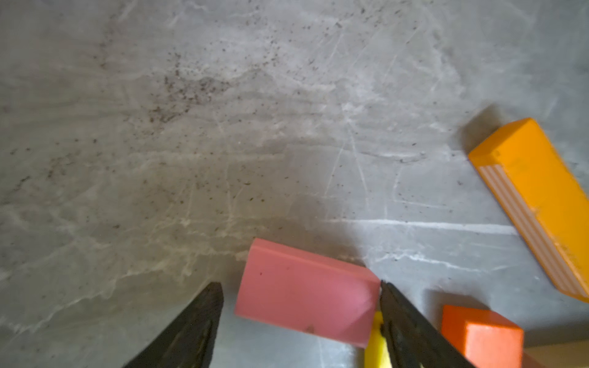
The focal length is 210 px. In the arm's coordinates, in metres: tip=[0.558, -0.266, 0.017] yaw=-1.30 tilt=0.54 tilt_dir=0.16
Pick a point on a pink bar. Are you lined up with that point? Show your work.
Pink bar: at (302, 299)
Where the gripper would land: (296, 294)
Gap right in the picture ~ 0.002 m
Gap up in the picture ~ 0.003 m
Picture right, in the arm's axes = (cos(yaw), sin(yaw)) = (cos(-1.30), sin(-1.30)) = (0.267, -0.964)
Picture up, in the arm's axes = (-sin(yaw), cos(yaw)) = (0.964, 0.267)
Move = gap right * picture right + gap up * picture up = 0.002 * (0.267, -0.964) + 0.003 * (0.964, 0.267) = (0.003, -0.001) m
Target = tip + move = (0.558, -0.266) + (0.003, -0.001) = (0.561, -0.267) m
Length of the move = sqrt(0.003**2 + (-0.001)**2) = 0.003 m
Lined up (within 0.02 m)? 0.003 < 0.02, so yes
